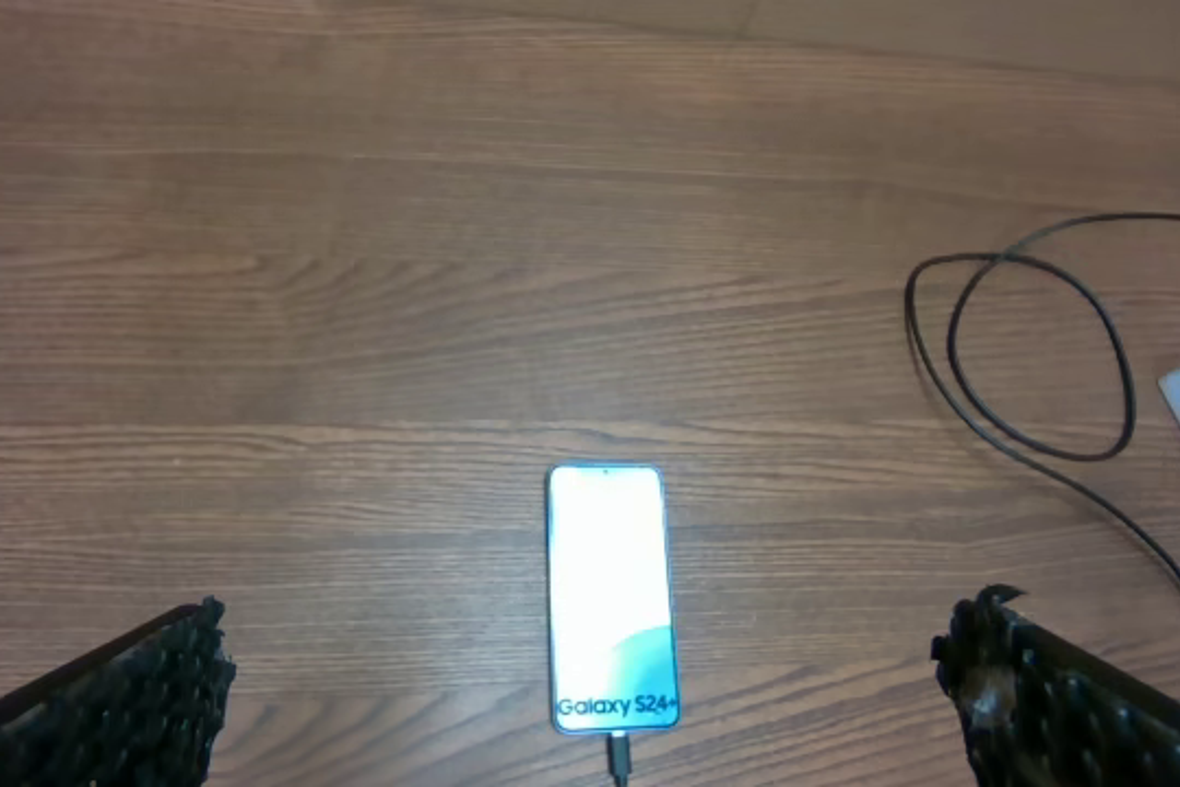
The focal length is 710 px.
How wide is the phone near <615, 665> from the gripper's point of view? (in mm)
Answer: Around 75 mm.
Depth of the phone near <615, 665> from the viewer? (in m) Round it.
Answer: Around 0.42 m.
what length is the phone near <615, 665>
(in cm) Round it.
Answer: Around 16 cm.
